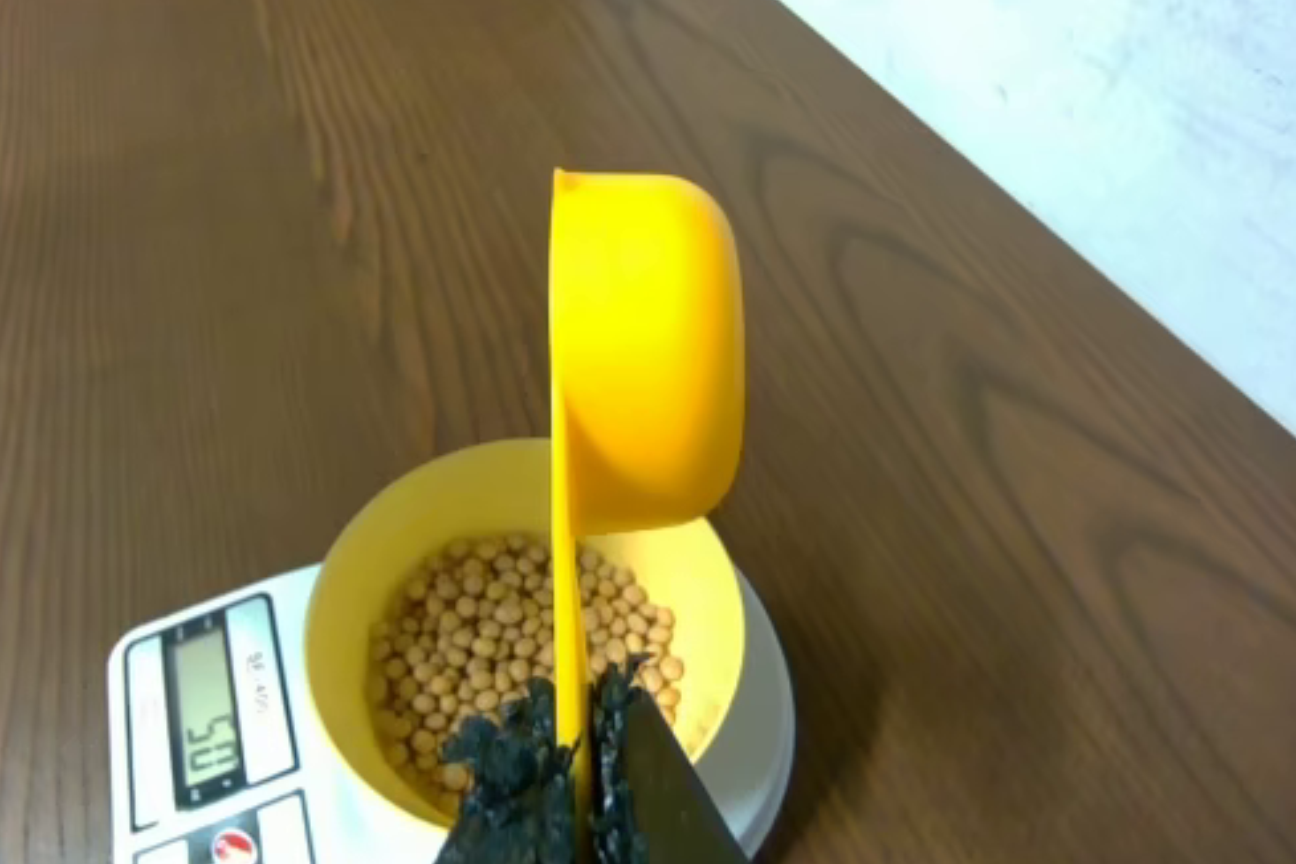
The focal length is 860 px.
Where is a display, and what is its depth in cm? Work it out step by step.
Pixel: (208, 740)
Opposite edges: (199, 633), (211, 779)
Size in pixels = sqrt((211 - 199)^2 + (779 - 633)^2) = 146 px
Actual size: about 5.1 cm
Distance from the camera = focal length * actual size / size in pixels = 860 * 5.1 / 146 = 30.0 cm
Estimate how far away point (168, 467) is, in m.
0.373
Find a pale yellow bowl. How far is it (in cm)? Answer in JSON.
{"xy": [473, 496], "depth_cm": 27.8}
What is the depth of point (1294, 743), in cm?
29.0
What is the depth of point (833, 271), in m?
0.439
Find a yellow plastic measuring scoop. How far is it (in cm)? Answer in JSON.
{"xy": [645, 279], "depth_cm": 12.8}
